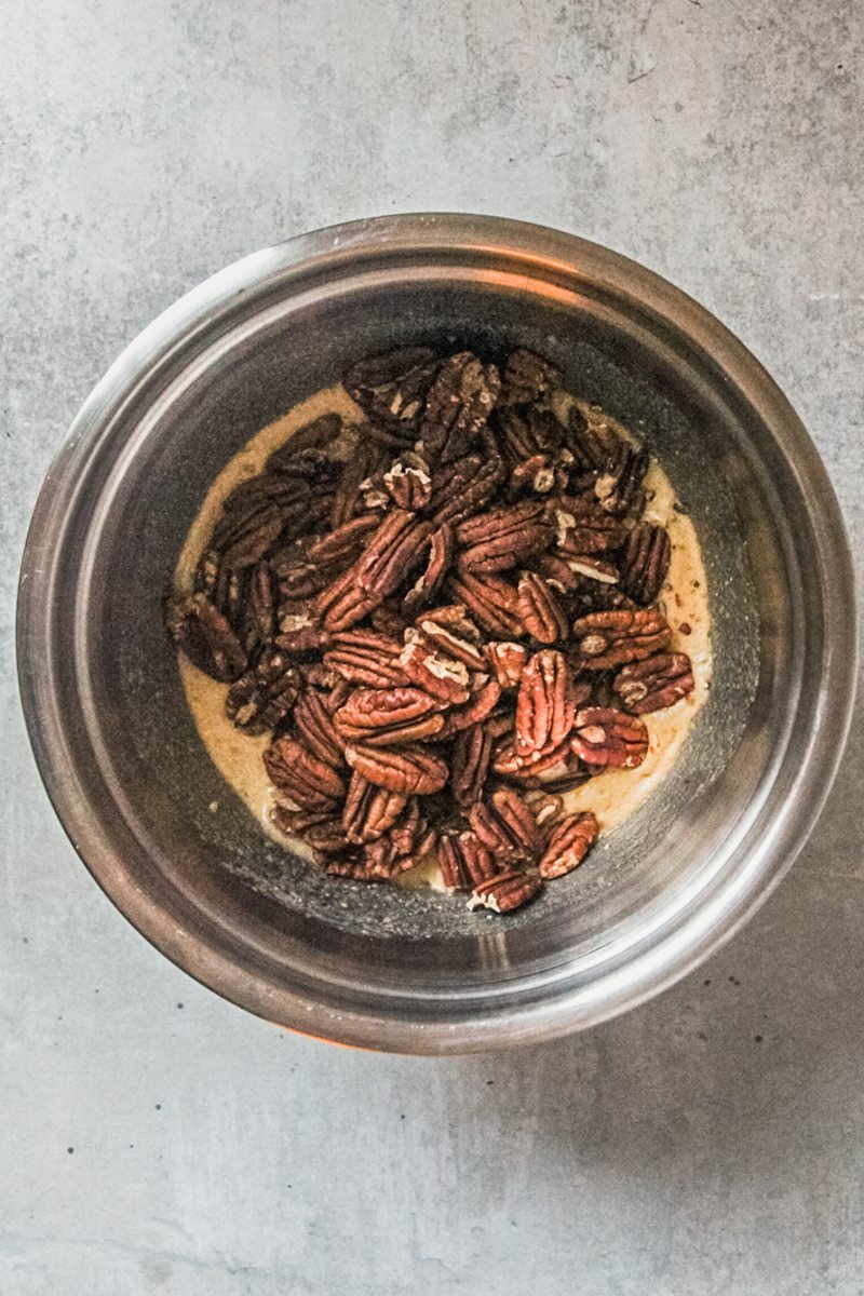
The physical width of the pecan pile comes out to 6.3 inches.
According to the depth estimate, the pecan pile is 20.8 inches from the camera.
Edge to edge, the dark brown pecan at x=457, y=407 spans 0.8 inches.
